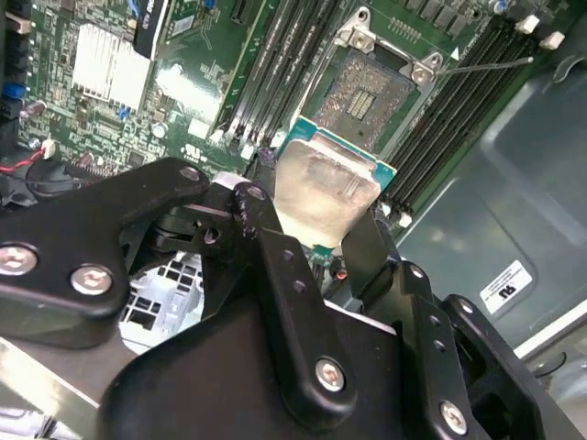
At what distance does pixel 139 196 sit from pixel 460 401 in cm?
8.1

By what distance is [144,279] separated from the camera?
0.313 meters

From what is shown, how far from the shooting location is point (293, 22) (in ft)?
0.727

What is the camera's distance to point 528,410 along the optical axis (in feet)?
0.269

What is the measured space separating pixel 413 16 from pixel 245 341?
226 millimetres

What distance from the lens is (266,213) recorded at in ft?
0.344

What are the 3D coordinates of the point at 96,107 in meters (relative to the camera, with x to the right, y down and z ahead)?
(-0.138, -0.078, 0.255)

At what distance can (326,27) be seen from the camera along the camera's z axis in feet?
0.730

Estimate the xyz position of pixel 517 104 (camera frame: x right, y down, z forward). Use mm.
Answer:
(154, -77, 246)

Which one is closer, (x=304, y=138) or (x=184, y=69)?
(x=304, y=138)

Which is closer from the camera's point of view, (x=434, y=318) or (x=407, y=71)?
(x=434, y=318)

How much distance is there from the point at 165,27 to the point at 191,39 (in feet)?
0.234

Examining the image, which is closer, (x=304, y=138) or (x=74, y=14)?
(x=304, y=138)

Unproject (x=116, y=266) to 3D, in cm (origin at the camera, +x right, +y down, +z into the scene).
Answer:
(-3.1, 0.9, 6.5)

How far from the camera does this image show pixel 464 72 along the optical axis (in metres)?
0.235

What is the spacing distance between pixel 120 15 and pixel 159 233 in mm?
193

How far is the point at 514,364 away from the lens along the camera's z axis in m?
0.095

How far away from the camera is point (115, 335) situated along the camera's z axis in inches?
2.50

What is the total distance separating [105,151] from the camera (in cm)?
27.4

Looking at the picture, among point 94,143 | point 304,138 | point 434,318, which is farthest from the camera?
point 94,143

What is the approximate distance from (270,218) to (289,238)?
12 mm

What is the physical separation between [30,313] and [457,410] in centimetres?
7.5

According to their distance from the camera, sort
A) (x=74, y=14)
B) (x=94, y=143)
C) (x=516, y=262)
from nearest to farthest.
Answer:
(x=516, y=262)
(x=74, y=14)
(x=94, y=143)
